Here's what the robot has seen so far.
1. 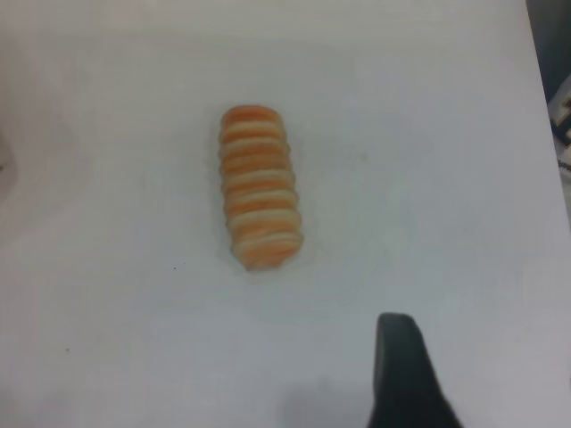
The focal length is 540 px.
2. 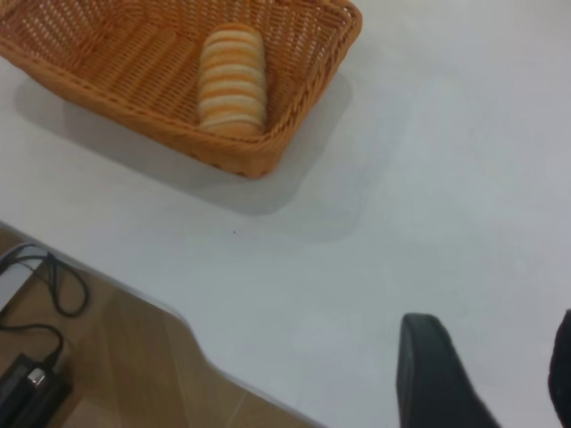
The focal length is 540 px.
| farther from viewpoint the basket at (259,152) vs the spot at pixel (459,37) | The spot at pixel (459,37) |
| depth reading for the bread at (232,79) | 48.4 centimeters |
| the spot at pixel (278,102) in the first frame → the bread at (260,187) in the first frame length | 11.3 centimeters |
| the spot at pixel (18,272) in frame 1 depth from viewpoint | 44.5 centimeters |
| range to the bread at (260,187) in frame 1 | 44.2 centimeters |
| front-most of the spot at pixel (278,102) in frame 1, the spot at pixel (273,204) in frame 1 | The spot at pixel (273,204) in frame 1 |
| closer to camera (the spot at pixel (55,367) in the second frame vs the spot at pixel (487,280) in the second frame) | The spot at pixel (487,280) in the second frame |
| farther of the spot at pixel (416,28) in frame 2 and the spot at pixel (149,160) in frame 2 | The spot at pixel (416,28) in frame 2 |
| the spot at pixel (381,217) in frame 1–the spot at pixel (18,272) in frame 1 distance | 30.9 centimeters |
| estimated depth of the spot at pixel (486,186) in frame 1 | 50.6 centimeters |
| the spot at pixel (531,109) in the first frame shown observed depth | 53.7 centimeters |
